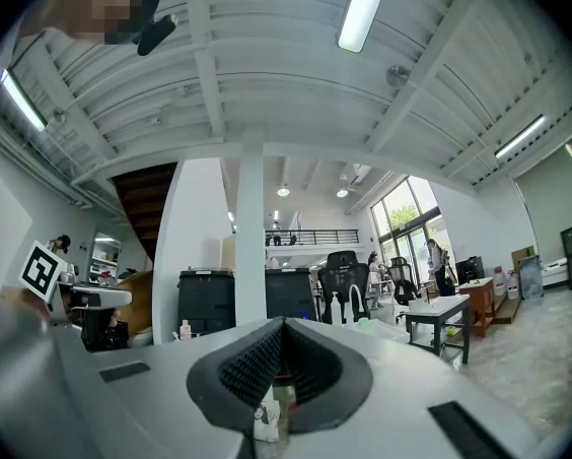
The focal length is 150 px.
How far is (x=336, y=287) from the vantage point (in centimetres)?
145.8

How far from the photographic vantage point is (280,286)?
4.404ft

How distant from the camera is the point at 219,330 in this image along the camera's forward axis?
110.7 centimetres

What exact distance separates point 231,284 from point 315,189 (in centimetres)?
762.9

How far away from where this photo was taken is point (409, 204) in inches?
203.31

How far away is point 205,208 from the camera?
242.5 cm

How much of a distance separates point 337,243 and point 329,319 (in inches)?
241.97

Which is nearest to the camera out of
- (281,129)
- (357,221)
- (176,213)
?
(176,213)

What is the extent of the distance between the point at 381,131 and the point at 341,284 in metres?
1.898

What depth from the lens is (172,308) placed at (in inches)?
48.42

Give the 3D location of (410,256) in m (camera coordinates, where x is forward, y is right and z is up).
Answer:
(5.045, 4.927, -0.987)

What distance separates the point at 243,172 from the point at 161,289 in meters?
1.349

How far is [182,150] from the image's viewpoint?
1504 mm

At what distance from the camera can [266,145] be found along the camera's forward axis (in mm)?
1650

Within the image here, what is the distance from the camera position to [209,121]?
1485 mm

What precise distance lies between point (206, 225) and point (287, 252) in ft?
15.508

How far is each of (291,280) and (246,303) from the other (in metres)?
0.525

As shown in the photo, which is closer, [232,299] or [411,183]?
[232,299]

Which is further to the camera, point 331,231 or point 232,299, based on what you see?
point 331,231

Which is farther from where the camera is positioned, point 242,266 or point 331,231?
point 331,231

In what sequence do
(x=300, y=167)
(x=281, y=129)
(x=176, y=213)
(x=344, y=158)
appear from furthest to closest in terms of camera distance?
(x=300, y=167) > (x=344, y=158) > (x=281, y=129) > (x=176, y=213)

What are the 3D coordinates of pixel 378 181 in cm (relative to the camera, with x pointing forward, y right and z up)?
(578.6, 388.0, 207.0)

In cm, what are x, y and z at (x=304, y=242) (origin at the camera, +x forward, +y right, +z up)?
(717.7, 89.0, -59.7)
